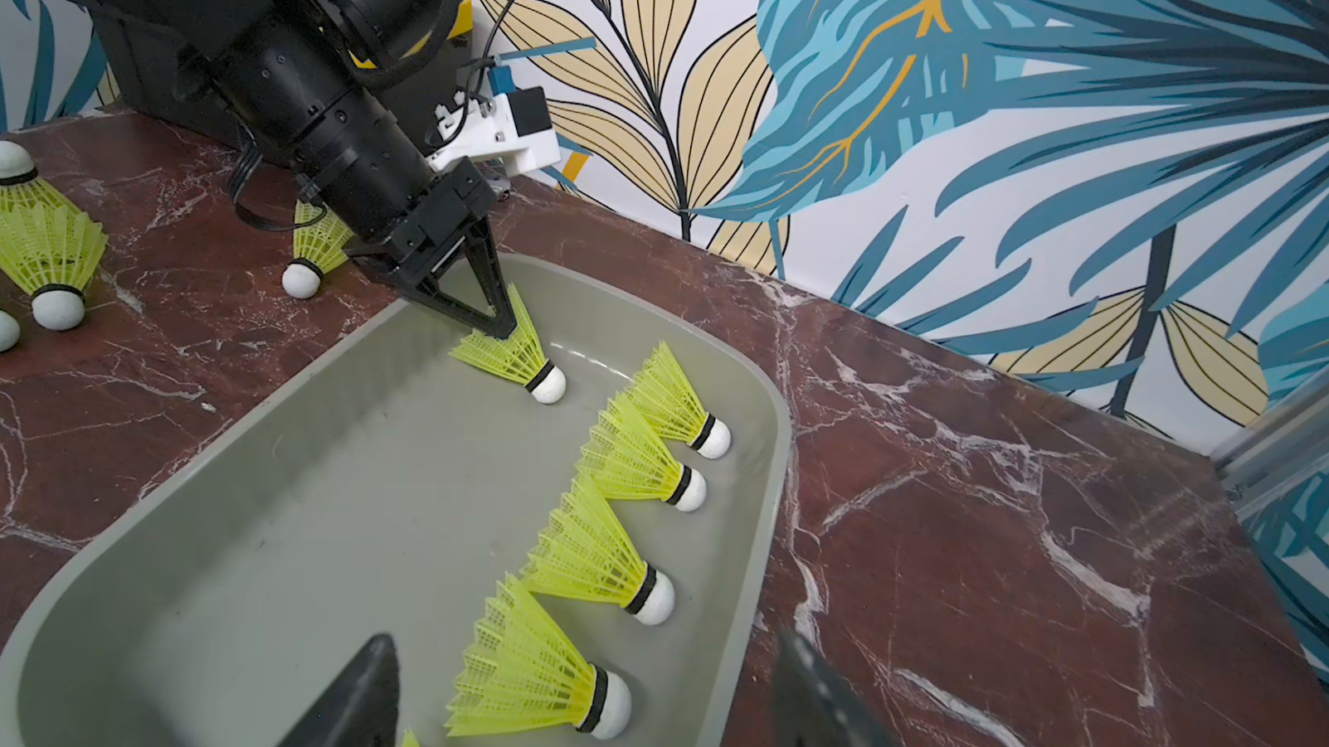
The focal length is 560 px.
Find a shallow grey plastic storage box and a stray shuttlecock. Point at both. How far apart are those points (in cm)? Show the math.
Shallow grey plastic storage box: at (350, 520), depth: about 32.1 cm
Stray shuttlecock: at (582, 565), depth: about 28.1 cm
Difference in the image plane: about 13.4 cm
Depth difference = 32.1 - 28.1 = 4.0 cm
Straight-line distance = sqrt(difference in the image plane^2 + depth difference^2) = sqrt(13.4^2 + 4.0^2) = 14.0 cm
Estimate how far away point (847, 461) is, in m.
0.416
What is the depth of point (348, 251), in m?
0.338
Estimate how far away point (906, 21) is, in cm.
45.7
